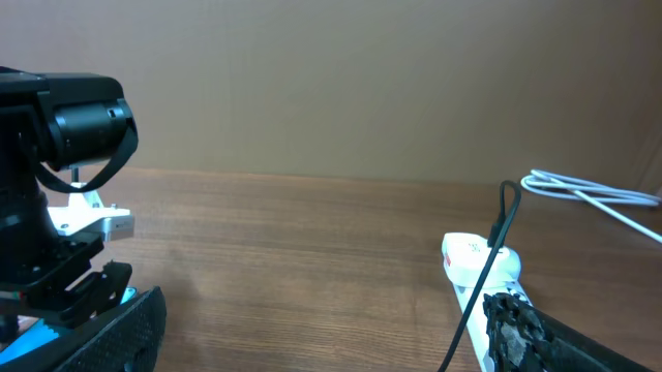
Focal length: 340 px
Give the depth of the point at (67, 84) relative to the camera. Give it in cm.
23.8
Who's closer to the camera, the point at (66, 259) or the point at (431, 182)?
point at (66, 259)
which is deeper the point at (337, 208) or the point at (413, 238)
point at (337, 208)
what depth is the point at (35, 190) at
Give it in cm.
23.7
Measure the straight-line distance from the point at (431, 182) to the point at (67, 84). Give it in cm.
55.8
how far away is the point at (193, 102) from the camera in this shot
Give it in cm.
60.8
